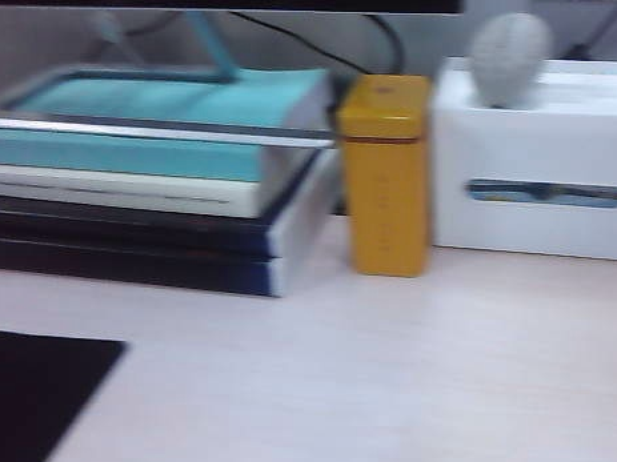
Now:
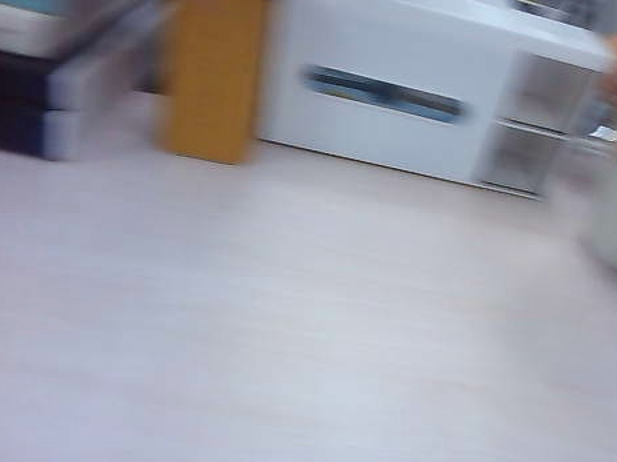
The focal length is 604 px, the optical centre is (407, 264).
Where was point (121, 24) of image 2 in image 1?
[312, 167]
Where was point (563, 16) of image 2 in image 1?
out of view
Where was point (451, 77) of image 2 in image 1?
[607, 167]
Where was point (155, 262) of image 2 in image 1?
[354, 389]
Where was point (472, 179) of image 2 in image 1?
out of view
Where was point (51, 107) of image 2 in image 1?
[263, 256]
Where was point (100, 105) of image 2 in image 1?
[302, 242]
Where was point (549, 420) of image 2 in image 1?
out of view
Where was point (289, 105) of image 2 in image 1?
[455, 215]
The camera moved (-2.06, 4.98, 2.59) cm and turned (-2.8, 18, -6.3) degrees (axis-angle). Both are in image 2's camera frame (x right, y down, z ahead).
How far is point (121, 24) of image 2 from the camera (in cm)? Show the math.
In image 1: (312, 167)
Lens distortion: small
Corrected for the turn = (312, 167) rotated by (2.8, -18, 6.3) degrees = (113, 102)
Disparity in y = 102 - 24 = 78 px
Pixels from centre = 102 - 264 = -162 px
Depth = (focal length · move down - pixels from centre · move ahead) / disparity = (604 · 4.98 - (-162) · 2.59) / 78 = (3007.92 - (-419.58)) / 78 = 3427.5 / 78 = 43.9 cm
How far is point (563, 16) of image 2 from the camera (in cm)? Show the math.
In image 1: out of view, so can't triangulate
Depth ≈ 50.4 cm
